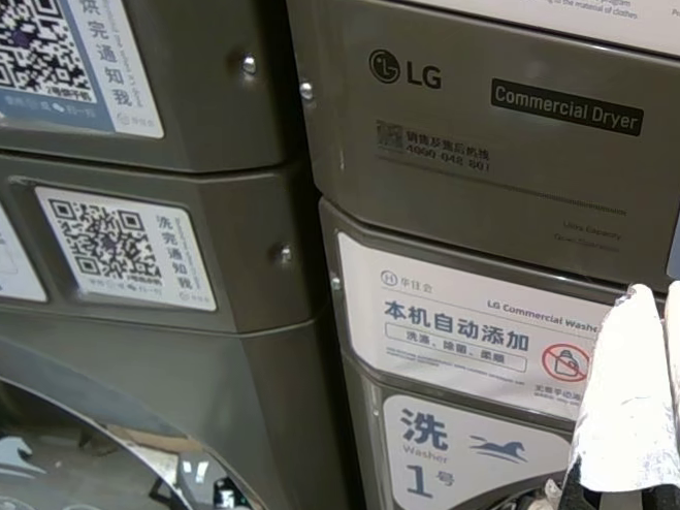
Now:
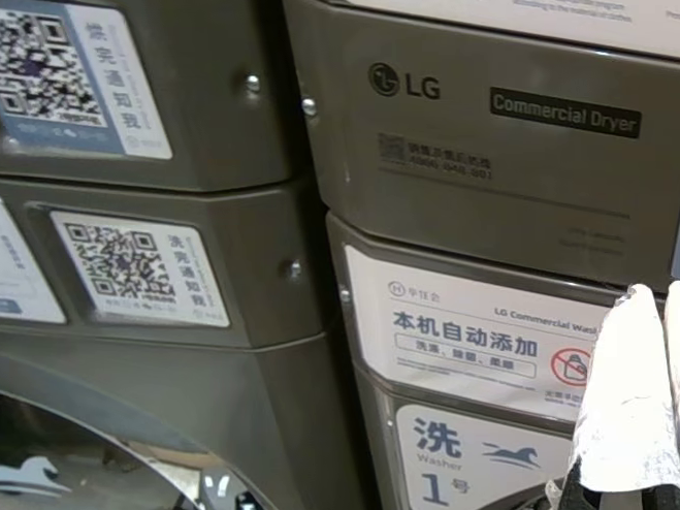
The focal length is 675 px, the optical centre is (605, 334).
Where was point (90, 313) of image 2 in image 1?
[72, 292]
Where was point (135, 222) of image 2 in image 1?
[123, 201]
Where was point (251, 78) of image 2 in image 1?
[247, 60]
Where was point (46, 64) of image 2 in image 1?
[36, 36]
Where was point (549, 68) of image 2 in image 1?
[552, 62]
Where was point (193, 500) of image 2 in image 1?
[171, 485]
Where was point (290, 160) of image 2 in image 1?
[284, 144]
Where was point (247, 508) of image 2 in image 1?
[225, 494]
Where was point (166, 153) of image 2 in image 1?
[158, 132]
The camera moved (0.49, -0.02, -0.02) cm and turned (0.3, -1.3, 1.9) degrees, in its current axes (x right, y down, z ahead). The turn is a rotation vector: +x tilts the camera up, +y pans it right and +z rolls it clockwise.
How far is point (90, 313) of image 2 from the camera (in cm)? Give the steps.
In image 1: (72, 292)
Lens distortion: small
Corrected for the turn = (72, 292) rotated by (-0.3, 1.3, -1.9) degrees = (96, 313)
Shift in x = 96 - 90 = 6 px, too small to triangulate
Depth ≈ 49.4 cm
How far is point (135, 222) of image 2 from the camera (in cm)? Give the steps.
In image 1: (123, 201)
Lens distortion: small
Corrected for the turn = (123, 201) rotated by (-0.3, 1.3, -1.9) degrees = (142, 222)
Shift in x = 142 - 135 = 7 px, too small to triangulate
Depth ≈ 44.2 cm
